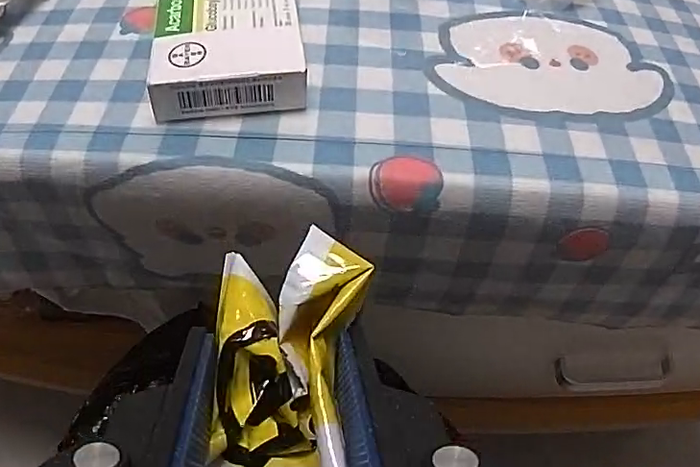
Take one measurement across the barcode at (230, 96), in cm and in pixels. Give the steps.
Physical size ~ 3.7 cm
Endpoints: (178, 100), (275, 93)
Size in pixels = sqrt((275 - 178)**2 + (100 - 93)**2) = 97 px
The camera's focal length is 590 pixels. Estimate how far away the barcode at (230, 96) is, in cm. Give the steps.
Distance from the camera = focal length * physical size / size in pixels = 590 * 3.7 / 97 = 22.5 cm
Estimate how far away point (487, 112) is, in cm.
23.1
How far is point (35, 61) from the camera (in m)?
0.266
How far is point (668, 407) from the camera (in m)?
0.424
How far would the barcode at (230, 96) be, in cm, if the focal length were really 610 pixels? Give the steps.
Distance from the camera = focal length * physical size / size in pixels = 610 * 3.7 / 97 = 23.3 cm
